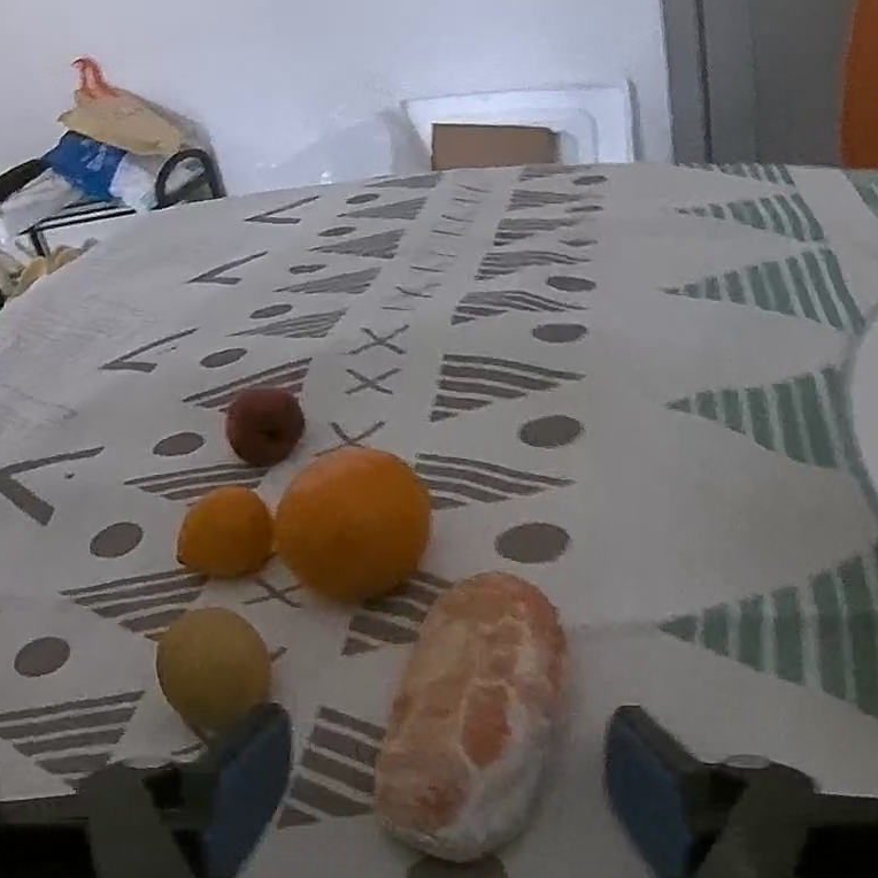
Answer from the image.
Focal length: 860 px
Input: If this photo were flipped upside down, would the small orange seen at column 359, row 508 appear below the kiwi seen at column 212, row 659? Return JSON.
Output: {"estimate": "yes"}
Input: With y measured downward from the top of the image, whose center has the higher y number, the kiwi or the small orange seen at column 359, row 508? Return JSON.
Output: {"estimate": "the kiwi"}
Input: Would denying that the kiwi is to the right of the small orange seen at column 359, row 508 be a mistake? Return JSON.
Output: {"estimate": "no"}
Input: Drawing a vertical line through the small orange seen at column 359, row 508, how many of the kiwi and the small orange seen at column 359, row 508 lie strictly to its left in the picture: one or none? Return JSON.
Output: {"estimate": "one"}
